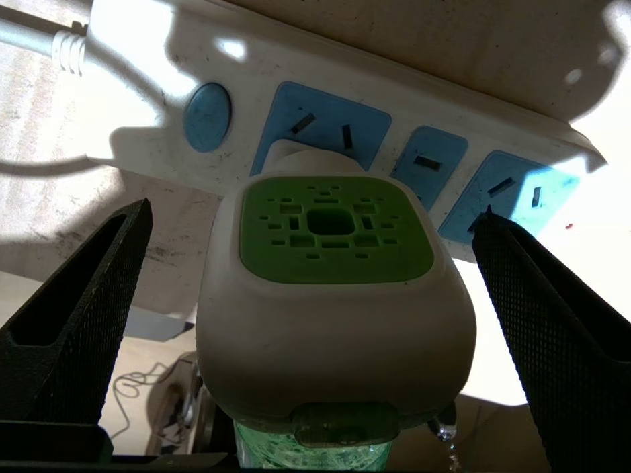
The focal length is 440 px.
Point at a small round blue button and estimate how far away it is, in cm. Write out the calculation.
Location: (208, 109)
Opposite edges: (207, 83), (207, 152)
Size in the image = 152 − 83 = 69 px
True size ≈ 2.0 cm
Distance = focal length × true size ÷ size in the image = 440 × 2.0 ÷ 69 = 12.8 cm
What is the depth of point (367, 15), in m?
0.131
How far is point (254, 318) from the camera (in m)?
0.072
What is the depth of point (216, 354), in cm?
7.4
